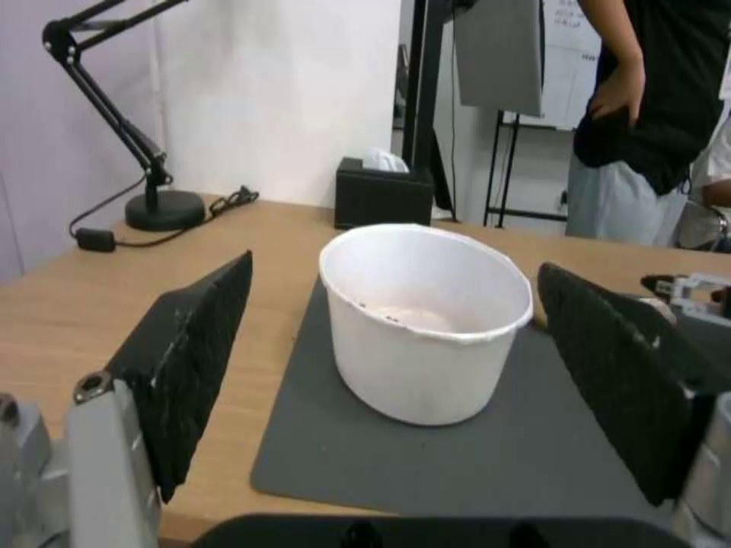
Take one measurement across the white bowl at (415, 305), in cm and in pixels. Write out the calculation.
Real span ≈ 21.1 cm
Endpoints: (367, 402), (452, 233)
Apparent span = √((452 − 367)² + (402 − 233)²) = 189 px
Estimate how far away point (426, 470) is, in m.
0.315
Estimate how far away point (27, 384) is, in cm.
36.1
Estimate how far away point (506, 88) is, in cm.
172.3
